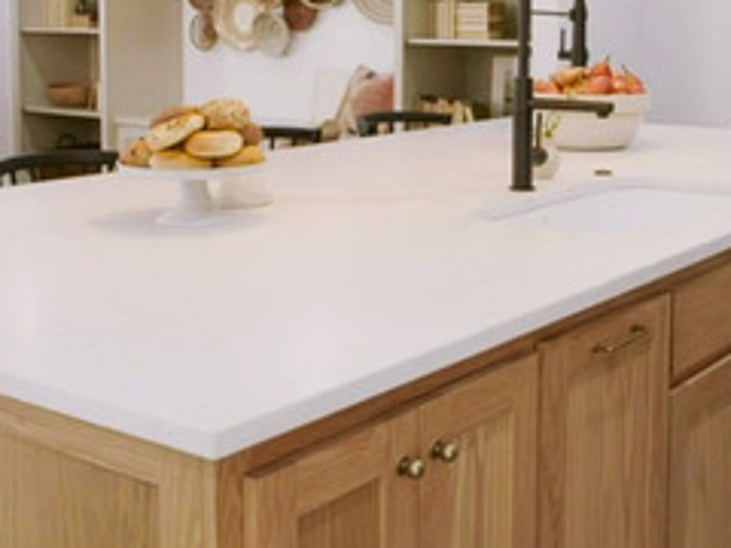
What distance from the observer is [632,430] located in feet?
6.58

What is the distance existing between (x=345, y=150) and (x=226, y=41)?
147 inches

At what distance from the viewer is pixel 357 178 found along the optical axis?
284 centimetres

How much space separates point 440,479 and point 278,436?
312mm

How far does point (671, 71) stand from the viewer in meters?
5.66

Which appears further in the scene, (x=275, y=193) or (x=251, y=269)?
(x=275, y=193)

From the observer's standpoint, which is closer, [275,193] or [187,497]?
[187,497]

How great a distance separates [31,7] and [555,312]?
6.79 m

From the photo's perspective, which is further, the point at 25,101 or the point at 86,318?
the point at 25,101

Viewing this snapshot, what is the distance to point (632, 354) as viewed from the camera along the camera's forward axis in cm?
198

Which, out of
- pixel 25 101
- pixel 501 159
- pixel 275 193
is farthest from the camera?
pixel 25 101

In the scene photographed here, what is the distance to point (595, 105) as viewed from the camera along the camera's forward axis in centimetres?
285

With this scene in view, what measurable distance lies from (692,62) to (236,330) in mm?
4464

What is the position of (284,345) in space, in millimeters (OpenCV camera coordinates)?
(-92, 81, 1506)

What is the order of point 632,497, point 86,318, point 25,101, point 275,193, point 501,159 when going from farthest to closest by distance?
point 25,101 → point 501,159 → point 275,193 → point 632,497 → point 86,318

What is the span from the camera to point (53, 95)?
7.81 metres

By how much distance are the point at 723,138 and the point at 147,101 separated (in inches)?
174

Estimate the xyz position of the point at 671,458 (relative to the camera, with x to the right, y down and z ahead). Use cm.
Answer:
(51, 30, 214)

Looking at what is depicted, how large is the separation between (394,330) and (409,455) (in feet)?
0.49

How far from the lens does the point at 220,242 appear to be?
2.12 m

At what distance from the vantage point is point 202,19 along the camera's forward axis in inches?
275

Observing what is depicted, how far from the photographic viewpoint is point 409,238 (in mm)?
2144

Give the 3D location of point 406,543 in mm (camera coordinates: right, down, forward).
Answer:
(53, 320, 1569)
